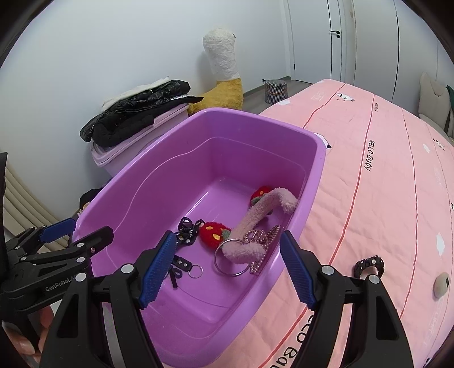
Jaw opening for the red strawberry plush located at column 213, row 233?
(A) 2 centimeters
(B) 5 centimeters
(B)
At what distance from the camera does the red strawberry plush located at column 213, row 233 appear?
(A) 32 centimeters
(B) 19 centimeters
(A)
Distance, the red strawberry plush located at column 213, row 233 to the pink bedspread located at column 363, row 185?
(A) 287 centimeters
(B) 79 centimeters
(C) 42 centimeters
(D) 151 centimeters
(C)
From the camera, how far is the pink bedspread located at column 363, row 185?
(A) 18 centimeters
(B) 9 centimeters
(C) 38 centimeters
(C)
